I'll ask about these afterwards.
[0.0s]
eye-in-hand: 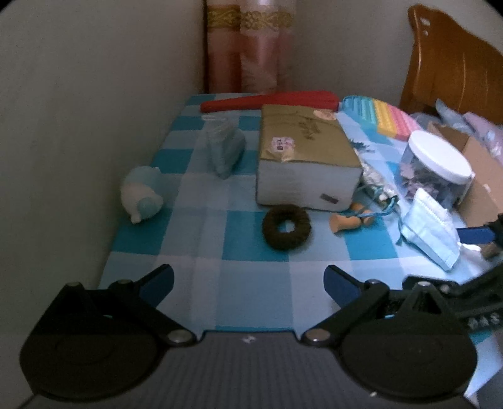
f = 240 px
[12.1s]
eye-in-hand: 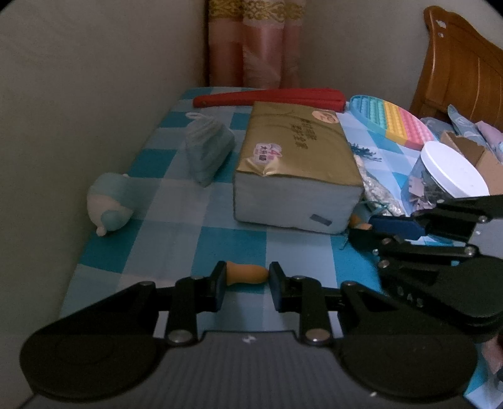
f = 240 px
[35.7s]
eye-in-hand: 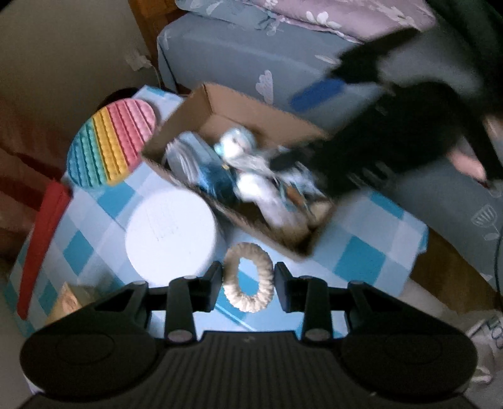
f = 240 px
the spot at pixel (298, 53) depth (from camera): 56.1 cm
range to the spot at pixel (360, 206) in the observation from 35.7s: 27.6 cm
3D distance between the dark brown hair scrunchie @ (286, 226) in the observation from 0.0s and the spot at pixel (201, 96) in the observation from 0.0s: 38.3 cm
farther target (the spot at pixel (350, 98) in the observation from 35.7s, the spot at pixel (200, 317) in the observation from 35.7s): the spot at pixel (350, 98) in the observation from 35.7s
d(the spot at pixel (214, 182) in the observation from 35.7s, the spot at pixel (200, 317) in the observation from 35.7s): 15.4 cm
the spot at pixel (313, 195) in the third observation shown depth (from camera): 25.6 cm
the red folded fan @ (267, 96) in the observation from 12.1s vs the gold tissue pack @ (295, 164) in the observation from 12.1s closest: the gold tissue pack
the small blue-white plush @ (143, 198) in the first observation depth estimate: 18.9 cm
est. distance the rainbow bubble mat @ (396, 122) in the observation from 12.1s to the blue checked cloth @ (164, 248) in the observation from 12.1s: 43.9 cm
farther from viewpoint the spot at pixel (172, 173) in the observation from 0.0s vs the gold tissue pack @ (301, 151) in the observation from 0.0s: the spot at pixel (172, 173) in the observation from 0.0s
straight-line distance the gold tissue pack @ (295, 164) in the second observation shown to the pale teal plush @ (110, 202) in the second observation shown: 14.2 cm
